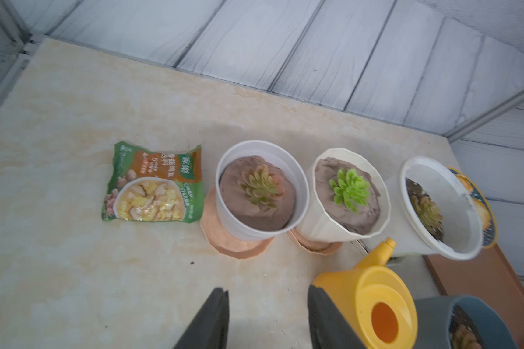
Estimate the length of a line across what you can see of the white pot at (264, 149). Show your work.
Physical size ≈ 13.5 cm
Edges: (259, 140), (264, 239)
Apparent size = √((264 − 259)² + (239 − 140)²) = 99 px
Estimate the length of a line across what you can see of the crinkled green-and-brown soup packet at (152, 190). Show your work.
Physical size ≈ 11.2 cm
Edges: (152, 221), (154, 152)
Apparent size = √((154 − 152)² + (221 − 152)²) = 69 px
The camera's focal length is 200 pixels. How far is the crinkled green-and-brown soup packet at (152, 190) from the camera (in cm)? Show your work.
Distance = focal length × physical size / apparent size = 200 × 11.2 / 69 = 32.5 cm
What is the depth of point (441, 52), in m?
0.463
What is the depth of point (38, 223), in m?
0.278
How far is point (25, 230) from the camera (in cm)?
27.1
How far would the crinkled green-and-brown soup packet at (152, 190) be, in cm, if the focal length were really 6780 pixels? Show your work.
Distance = focal length × physical size / apparent size = 6780 × 11.2 / 69 = 1100.5 cm
